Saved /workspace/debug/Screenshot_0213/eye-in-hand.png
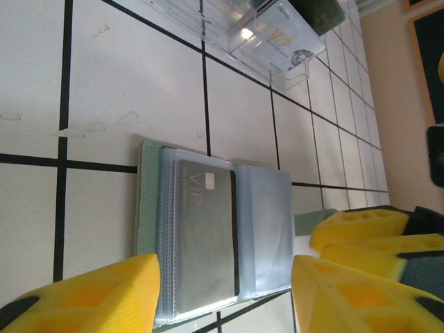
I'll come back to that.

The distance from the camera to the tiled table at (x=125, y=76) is 16 cm.
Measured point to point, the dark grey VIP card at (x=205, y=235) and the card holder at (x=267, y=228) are 7 cm apart.
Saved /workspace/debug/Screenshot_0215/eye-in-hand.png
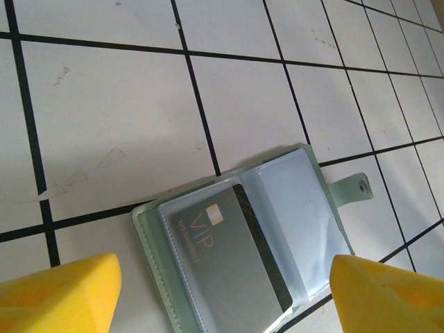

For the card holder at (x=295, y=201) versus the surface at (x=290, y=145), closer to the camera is the card holder at (x=295, y=201).
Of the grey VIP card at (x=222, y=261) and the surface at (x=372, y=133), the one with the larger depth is the surface at (x=372, y=133).
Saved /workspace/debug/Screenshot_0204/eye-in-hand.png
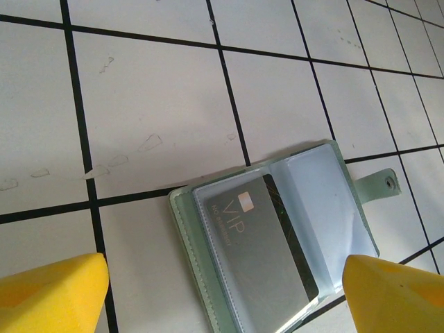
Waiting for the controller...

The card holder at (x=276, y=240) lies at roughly 17 cm from the camera.
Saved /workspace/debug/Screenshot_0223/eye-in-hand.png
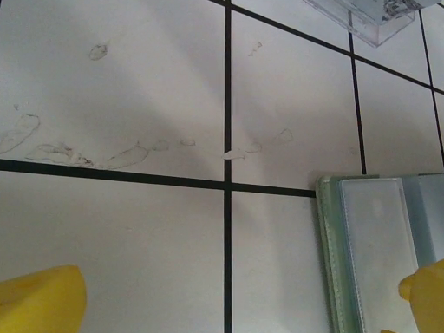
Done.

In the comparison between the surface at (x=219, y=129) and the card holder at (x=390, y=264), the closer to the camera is the surface at (x=219, y=129).
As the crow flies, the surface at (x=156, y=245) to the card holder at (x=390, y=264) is 14 cm.
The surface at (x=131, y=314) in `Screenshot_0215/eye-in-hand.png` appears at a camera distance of 14 cm.
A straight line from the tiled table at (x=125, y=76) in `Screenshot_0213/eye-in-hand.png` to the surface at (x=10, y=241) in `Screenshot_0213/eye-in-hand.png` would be 10 cm long.
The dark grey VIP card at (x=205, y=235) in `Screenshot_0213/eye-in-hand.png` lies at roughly 17 cm from the camera.
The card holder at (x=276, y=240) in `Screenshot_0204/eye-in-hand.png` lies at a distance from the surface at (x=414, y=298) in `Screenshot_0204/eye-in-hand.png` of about 11 cm.
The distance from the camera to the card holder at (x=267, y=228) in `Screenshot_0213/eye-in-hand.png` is 22 cm.
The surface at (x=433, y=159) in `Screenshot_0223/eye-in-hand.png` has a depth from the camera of 26 cm.
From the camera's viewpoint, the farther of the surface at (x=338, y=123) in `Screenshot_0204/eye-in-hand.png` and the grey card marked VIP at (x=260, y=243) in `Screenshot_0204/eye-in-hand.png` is the surface at (x=338, y=123) in `Screenshot_0204/eye-in-hand.png`.
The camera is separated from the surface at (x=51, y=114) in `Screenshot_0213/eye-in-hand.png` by 13 cm.
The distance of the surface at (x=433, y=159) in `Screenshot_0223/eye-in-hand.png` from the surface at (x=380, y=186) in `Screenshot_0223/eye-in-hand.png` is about 9 cm.
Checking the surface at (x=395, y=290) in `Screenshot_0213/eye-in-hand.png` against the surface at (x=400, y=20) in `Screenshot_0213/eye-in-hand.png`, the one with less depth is the surface at (x=395, y=290) in `Screenshot_0213/eye-in-hand.png`.
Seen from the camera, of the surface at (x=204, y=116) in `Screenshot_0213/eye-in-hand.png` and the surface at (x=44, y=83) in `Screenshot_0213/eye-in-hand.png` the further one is the surface at (x=204, y=116) in `Screenshot_0213/eye-in-hand.png`.
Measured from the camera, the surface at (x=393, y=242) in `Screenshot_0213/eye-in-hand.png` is 15 cm away.
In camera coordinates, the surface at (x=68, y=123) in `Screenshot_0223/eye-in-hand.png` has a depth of 13 cm.
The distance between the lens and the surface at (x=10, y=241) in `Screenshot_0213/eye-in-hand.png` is 11 cm.
